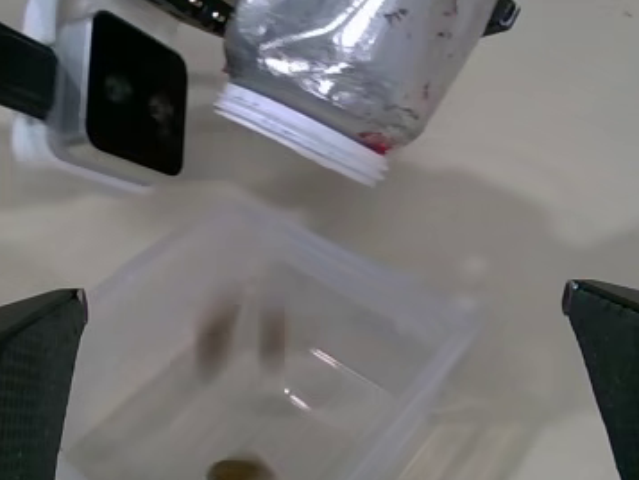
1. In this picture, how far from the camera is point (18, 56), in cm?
16.0
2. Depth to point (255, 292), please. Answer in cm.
27.4
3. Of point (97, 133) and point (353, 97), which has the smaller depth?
point (353, 97)
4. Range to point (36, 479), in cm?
8.0
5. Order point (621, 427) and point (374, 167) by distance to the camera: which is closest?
point (621, 427)
